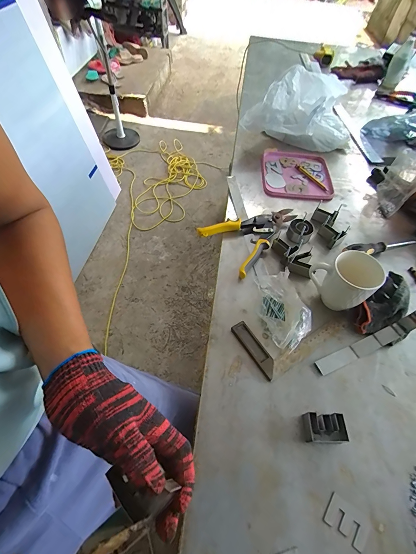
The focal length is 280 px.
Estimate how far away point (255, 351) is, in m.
0.489
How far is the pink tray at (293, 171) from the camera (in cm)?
79.3
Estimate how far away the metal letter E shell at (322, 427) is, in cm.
41.9
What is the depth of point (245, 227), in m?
0.628
